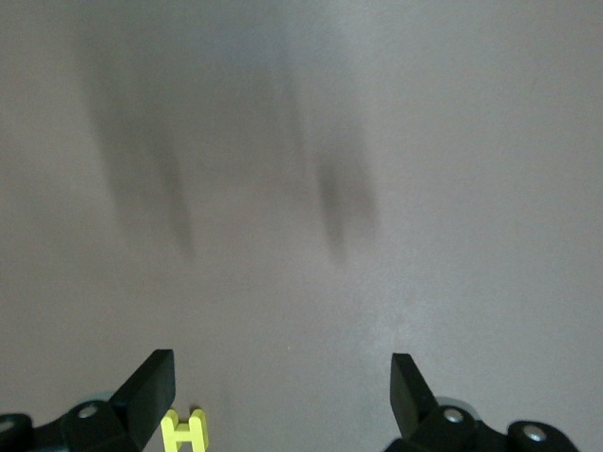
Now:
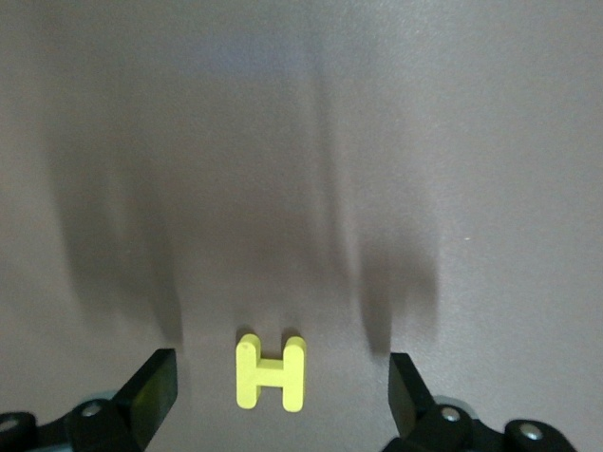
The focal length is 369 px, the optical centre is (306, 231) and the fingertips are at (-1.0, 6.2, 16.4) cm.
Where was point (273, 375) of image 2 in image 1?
[185, 435]
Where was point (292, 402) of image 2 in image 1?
[198, 449]
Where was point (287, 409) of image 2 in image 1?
out of view
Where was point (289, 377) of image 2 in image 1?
[194, 435]
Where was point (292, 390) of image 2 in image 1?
[197, 443]
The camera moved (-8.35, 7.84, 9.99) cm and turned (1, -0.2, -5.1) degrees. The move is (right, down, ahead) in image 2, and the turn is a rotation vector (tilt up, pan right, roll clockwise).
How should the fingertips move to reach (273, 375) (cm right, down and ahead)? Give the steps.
Match in image 1: (185, 435)
Lens distortion: small
Corrected for the turn = (185, 435) rotated by (-1, 0.2, 5.1) degrees = (167, 432)
Shift in x = 167 - 273 = -106 px
Pixels from centre = 167 - 306 = -139 px
Depth = (focal length * move right - pixels from centre * move ahead) / shift = (369 * (-8.35) - (-139) * 9.99) / (-106) = (-3081.15 - (-1388.61)) / (-106) = -1692.54 / (-106) = 16.0 cm
Right of the camera = (x - centre x) * depth / focal length = (273 - 306) * 16.0 / 369 = -1.4 cm
Down from the camera = (y - centre y) * depth / focal length = (375 - 231) * 16.0 / 369 = 6.2 cm
From the fingertips = (right, down, depth) - fingertips = (-1.4, 6.2, 16.0) - (-1.0, 6.2, 16.4) = (-0.4, 0.0, -0.4) cm
Would closing now pinch that exact spot? yes
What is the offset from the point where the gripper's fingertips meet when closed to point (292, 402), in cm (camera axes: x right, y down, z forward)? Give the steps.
Match in image 1: (198, 449)
Lens distortion: small
Corrected for the turn = (198, 449) rotated by (-1, 0.2, 5.1) degrees = (179, 447)
Shift in x = 179 - 292 = -113 px
Pixels from centre = 179 - 306 = -127 px
Depth = (focal length * move right - pixels from centre * move ahead) / shift = (369 * (-8.35) - (-127) * 9.99) / (-113) = (-3081.15 - (-1268.73)) / (-113) = -1812.42 / (-113) = 16.0 cm
Right of the camera = (x - centre x) * depth / focal length = (292 - 306) * 16.0 / 369 = -0.6 cm
Down from the camera = (y - centre y) * depth / focal length = (402 - 231) * 16.0 / 369 = 7.4 cm
From the fingertips = (right, down, depth) - fingertips = (-0.6, 7.4, 16.0) - (-1.0, 6.2, 16.4) = (0.4, 1.2, -0.4) cm
Would closing now pinch that exact spot? maybe
